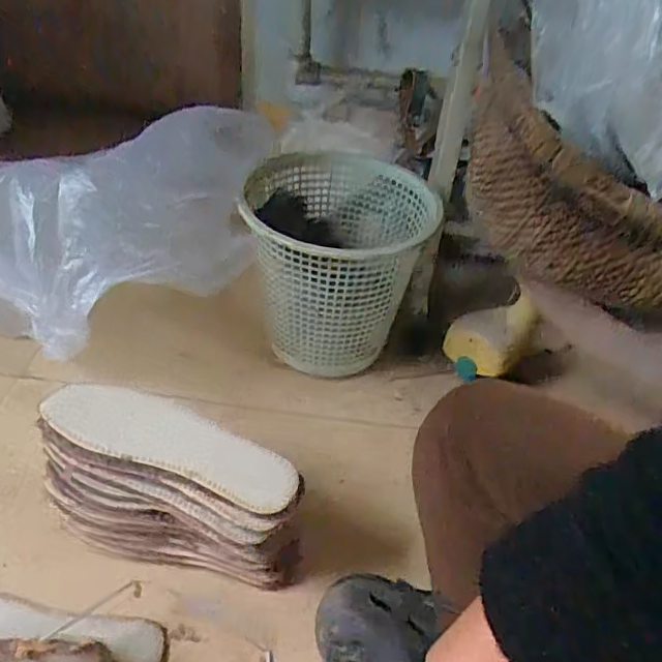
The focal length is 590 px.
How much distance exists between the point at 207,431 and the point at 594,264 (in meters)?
0.41

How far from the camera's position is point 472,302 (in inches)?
48.05

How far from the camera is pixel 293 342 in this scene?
80.8 cm

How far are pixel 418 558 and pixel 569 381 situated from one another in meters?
0.35

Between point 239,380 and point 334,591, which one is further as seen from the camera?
point 239,380

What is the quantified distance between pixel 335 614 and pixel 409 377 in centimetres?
43.3

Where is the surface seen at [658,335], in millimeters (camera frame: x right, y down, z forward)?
(371, 5, 673)

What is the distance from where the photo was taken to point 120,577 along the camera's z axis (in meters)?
0.59

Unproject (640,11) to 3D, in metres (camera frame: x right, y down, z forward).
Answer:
(0.252, -0.260, 0.482)

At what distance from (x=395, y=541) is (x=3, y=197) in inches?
22.22

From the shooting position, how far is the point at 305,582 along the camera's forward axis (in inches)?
23.99

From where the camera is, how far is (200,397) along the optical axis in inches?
31.38

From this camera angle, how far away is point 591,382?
0.82 m

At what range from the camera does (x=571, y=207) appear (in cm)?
55.1

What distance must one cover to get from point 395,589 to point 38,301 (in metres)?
0.46

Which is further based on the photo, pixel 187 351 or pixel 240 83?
pixel 240 83

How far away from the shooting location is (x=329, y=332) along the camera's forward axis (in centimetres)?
80.9

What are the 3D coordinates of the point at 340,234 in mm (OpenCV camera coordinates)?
(15, -143, 877)

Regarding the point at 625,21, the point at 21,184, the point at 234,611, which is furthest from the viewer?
the point at 21,184

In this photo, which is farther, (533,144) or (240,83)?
(240,83)

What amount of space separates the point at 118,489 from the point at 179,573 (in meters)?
0.12

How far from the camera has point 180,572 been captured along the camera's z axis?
0.59 m

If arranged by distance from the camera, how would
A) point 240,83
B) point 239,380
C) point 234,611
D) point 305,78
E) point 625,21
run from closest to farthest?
1. point 625,21
2. point 234,611
3. point 239,380
4. point 305,78
5. point 240,83
